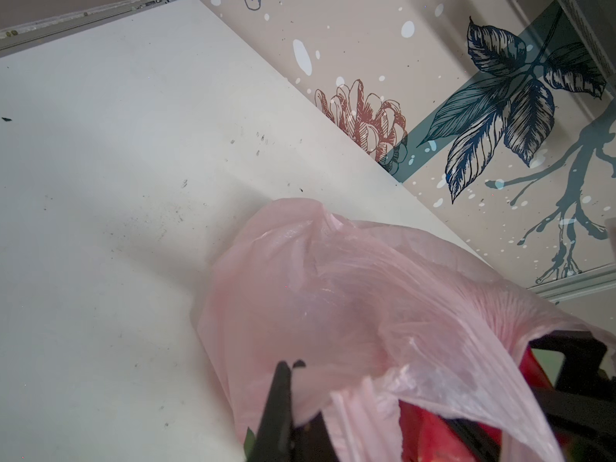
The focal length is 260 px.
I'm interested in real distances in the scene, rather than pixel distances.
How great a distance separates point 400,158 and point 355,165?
15.5cm

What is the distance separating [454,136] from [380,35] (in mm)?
262

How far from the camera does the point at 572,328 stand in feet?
0.57

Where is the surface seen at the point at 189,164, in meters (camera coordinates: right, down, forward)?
(-0.141, -0.074, 0.297)

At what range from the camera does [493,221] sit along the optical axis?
2.406 ft

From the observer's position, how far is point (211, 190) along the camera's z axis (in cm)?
30.0

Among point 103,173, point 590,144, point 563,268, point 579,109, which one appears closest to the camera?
point 103,173

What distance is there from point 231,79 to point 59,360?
16.21 inches

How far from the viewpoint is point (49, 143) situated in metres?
0.21

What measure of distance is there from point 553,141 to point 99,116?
0.80 metres

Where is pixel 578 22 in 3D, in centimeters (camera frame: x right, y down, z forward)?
(32.6, -23.6, 33.5)

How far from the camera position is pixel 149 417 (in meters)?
0.18

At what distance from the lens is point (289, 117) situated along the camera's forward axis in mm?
486

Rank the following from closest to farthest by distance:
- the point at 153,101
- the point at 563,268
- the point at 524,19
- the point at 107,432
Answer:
the point at 107,432
the point at 153,101
the point at 524,19
the point at 563,268

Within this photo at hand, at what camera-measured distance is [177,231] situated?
0.826 feet

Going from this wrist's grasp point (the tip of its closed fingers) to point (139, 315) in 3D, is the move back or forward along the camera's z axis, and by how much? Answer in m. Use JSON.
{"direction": "forward", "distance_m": 0.106}

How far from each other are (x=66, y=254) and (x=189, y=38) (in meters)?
0.38

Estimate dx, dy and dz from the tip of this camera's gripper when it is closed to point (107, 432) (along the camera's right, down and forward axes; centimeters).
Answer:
(-12.4, 7.5, 6.8)

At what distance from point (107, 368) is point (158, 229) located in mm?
114

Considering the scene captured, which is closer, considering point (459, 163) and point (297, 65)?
point (297, 65)

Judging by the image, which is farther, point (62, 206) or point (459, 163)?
point (459, 163)

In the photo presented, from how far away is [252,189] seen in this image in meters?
0.34

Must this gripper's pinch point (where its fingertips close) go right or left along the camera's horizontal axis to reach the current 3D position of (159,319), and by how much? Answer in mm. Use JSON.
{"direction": "left", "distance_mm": 116}

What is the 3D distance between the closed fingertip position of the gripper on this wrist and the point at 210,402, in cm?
15.7

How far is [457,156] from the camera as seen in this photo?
0.63 meters

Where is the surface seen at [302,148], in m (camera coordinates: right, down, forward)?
(-0.012, -0.139, 0.465)

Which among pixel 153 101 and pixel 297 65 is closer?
pixel 153 101
